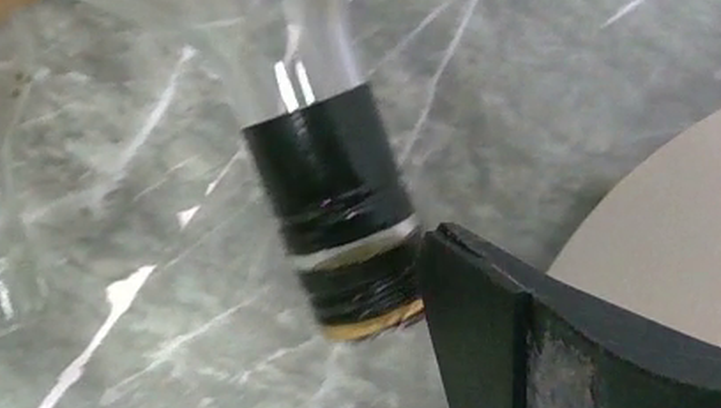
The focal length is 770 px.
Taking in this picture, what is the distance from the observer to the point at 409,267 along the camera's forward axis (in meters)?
0.149

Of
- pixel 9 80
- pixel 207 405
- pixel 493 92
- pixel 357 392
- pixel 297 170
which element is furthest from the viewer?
pixel 493 92

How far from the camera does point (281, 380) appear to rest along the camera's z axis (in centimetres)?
30.9

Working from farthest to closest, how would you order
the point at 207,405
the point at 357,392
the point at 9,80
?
the point at 357,392, the point at 207,405, the point at 9,80

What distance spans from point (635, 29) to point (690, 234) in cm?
13.2

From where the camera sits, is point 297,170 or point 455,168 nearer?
point 297,170

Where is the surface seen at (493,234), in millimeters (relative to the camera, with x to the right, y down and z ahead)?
(55, 12, 346)

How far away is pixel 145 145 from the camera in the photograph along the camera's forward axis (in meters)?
0.290

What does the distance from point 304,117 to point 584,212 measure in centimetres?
24.6

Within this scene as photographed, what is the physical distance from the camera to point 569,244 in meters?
0.338

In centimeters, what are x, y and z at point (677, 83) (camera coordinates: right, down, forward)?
(14.6, -5.7, 38.4)

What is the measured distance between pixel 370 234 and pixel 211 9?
0.054 meters

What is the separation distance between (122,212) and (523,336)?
21.4 cm

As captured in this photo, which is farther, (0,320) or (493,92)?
(493,92)

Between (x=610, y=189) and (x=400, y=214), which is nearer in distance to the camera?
(x=400, y=214)

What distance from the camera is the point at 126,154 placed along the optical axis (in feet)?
0.941

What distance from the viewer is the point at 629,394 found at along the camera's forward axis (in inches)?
3.11

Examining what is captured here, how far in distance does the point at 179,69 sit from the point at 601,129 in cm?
19.4

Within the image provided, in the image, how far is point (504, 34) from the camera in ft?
1.148

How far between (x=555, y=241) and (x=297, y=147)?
23.7cm

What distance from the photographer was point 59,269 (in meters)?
0.277

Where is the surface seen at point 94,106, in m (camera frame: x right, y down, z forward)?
(-0.102, -0.037, 0.282)

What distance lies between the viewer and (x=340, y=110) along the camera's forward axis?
0.145 meters
